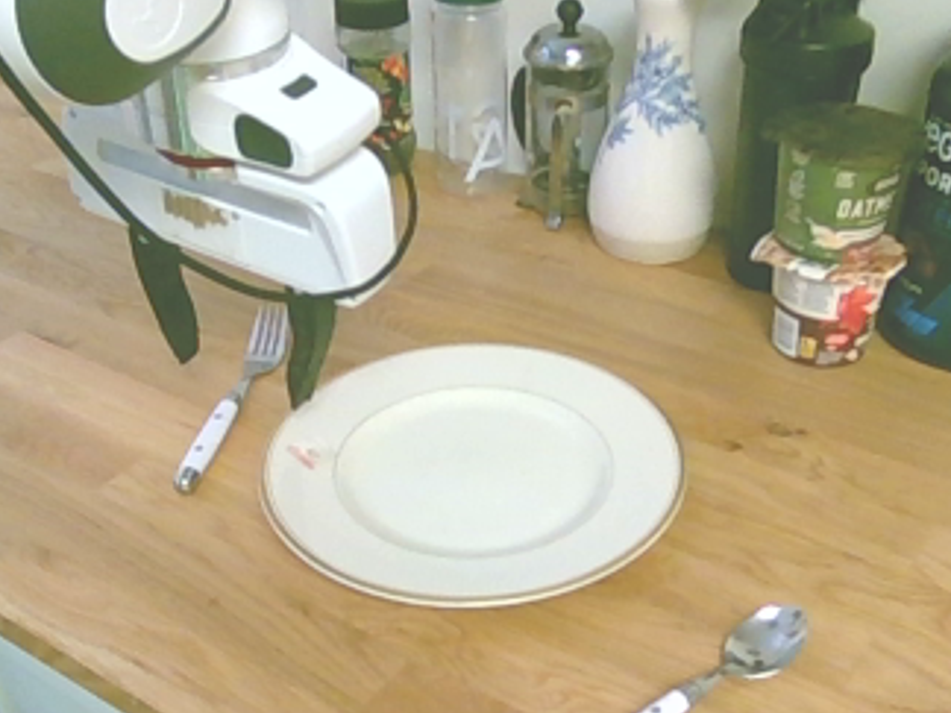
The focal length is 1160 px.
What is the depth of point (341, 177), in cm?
57.1
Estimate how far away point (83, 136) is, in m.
0.632
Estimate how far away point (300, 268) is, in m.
0.614
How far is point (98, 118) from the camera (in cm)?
61.8
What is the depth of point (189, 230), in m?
0.637
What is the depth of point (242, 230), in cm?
61.7
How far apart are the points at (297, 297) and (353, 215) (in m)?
0.079
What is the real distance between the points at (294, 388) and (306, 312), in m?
0.061
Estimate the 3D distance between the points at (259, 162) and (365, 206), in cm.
5.6
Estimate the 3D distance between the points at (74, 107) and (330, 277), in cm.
16.8
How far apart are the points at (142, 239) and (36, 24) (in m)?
0.241
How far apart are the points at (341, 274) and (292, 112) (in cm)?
8.6
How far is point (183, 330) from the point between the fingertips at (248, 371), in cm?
4.6
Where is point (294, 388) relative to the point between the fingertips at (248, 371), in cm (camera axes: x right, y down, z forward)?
3.4, 1.3, -3.0
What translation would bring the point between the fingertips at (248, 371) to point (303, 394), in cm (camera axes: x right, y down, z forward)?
3.9, 1.6, -2.6
